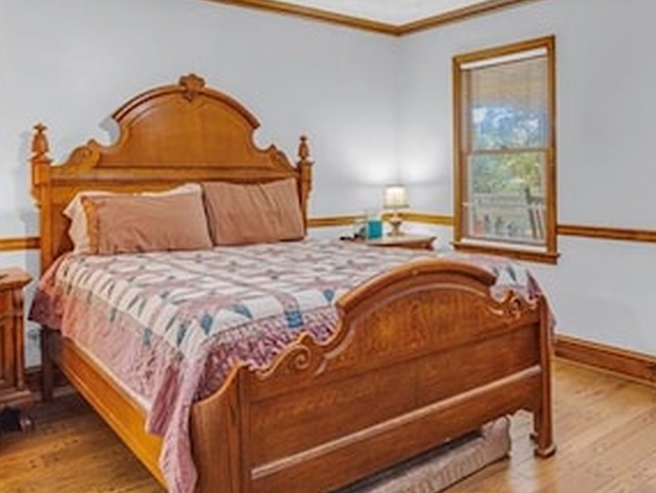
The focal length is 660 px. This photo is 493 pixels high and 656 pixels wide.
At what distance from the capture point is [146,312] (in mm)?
2573

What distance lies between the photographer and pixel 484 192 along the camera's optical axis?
16.3ft

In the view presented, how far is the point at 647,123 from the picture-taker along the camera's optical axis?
12.0 ft

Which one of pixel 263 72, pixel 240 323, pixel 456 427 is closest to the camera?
pixel 240 323

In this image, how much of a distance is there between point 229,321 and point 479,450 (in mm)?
1349

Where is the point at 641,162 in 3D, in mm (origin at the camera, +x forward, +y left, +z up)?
(3731, -1912, 508)

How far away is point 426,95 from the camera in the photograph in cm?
536

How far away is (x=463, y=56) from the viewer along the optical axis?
492cm

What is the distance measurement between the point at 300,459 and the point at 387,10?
3.75 meters

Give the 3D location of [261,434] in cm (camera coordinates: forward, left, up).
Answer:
(217, 19, -57)

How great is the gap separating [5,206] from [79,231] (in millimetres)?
481

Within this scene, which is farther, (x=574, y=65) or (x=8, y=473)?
(x=574, y=65)

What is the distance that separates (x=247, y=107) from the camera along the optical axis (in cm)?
486

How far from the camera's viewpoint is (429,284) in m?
2.53

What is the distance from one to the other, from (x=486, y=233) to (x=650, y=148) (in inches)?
61.4

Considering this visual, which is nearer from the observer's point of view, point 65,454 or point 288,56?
point 65,454

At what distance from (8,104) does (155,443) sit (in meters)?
2.50

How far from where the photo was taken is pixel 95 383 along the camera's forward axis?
10.3 ft

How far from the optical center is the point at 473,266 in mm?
2695

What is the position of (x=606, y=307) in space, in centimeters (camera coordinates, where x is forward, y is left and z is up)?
(403, -179, -39)

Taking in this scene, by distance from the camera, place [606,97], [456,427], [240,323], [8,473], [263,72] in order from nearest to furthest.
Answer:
[240,323] → [456,427] → [8,473] → [606,97] → [263,72]

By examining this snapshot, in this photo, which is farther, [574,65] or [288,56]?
[288,56]

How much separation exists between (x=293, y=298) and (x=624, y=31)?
2.83 m
